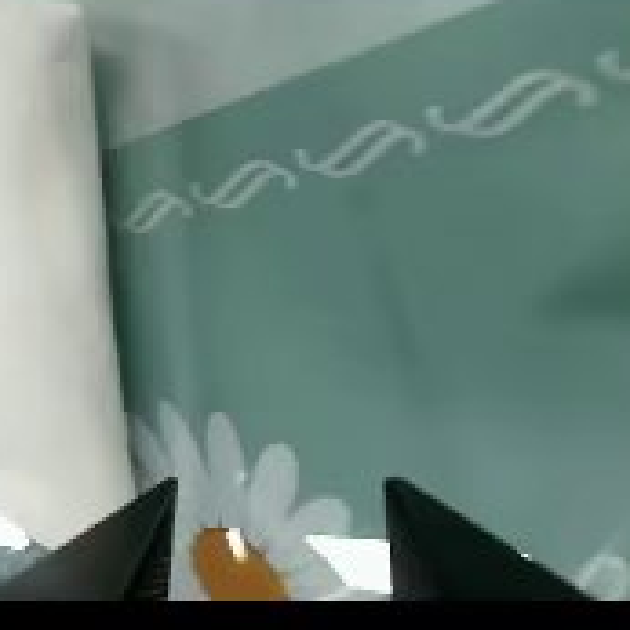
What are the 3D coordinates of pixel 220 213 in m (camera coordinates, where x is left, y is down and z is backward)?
(0.024, -0.025, -0.207)

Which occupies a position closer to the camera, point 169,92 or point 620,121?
point 620,121

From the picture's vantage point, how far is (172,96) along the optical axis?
20.5cm

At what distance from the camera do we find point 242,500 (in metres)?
0.234

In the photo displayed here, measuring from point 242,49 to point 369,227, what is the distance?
50mm

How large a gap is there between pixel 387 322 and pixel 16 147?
4.13 inches

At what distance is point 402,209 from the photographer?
0.584 feet

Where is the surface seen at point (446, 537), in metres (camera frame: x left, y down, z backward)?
(-0.025, 0.042, -0.159)

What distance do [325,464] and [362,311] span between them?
0.145 ft

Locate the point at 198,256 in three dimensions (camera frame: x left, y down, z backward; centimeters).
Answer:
(3.0, -1.5, -21.6)

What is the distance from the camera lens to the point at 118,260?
0.233 metres

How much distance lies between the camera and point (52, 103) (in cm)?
20.9

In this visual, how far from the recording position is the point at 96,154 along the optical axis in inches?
8.66

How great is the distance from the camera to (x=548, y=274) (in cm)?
16.4

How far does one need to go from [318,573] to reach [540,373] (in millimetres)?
91

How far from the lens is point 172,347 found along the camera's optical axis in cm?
23.2

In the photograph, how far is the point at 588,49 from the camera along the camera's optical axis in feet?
0.490

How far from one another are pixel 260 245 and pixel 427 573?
3.41 inches

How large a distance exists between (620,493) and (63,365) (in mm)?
143
